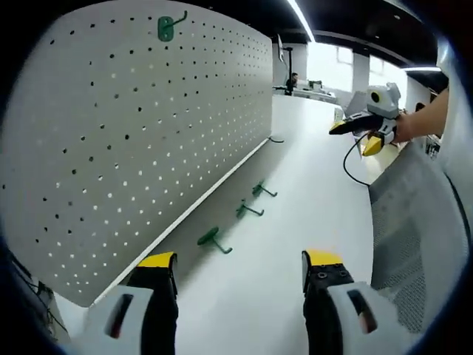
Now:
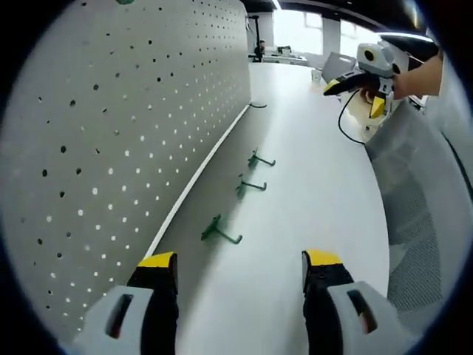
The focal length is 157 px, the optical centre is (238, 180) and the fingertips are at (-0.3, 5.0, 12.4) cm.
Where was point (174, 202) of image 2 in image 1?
[174, 219]
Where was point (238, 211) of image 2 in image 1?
[234, 229]
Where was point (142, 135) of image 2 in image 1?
[154, 160]
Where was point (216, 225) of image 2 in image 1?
[213, 236]
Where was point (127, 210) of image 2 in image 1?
[132, 216]
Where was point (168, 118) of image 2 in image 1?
[181, 149]
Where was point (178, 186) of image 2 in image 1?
[180, 207]
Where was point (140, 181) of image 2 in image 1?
[148, 196]
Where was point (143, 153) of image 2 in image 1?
[153, 175]
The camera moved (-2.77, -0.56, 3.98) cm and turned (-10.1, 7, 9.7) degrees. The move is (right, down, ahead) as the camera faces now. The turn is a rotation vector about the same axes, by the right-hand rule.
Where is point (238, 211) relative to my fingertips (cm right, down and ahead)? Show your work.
Same point in image 1: (234, 229)
Lens distortion: small
Corrected for the turn = (234, 229) rotated by (10.1, -7, -9.7) degrees = (221, 202)
Parallax in x = 221 − 238 = -17 px
Pixels from centre = 221 − 238 = -17 px
Depth = (focal length × move right − pixels from centre × move ahead) ÷ parallax = (157 × (-2.77) − (-17) × 3.98) ÷ (-17) = (-434.89 − (-67.66)) ÷ (-17) = -367.23 ÷ (-17) = 21.6 cm
Right of the camera = (x − centre x) × depth ÷ focal length = (238 − 238) × 21.6 ÷ 157 = 0.0 cm
Down from the camera = (y − centre y) × depth ÷ focal length = (211 − 180) × 21.6 ÷ 157 = 4.3 cm
From the fingertips = (right, down, depth) − fingertips = (0.0, 4.3, 21.6) − (-0.3, 5.0, 12.4) = (0.3, -0.7, 9.2) cm
Is that point where the fingertips would close? no
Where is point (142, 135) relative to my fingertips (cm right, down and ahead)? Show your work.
Same point in image 1: (154, 160)
Lens distortion: too large to triangulate
Depth ≈ 14.3 cm
Right of the camera ≈ -10.5 cm
Down from the camera ≈ -4.9 cm
From the fingertips = (right, down, depth) − fingertips = (-10.5, -4.9, 14.3) − (-0.3, 5.0, 12.4) = (-10.2, -9.9, 1.9) cm
Is that point where the fingertips would close? no
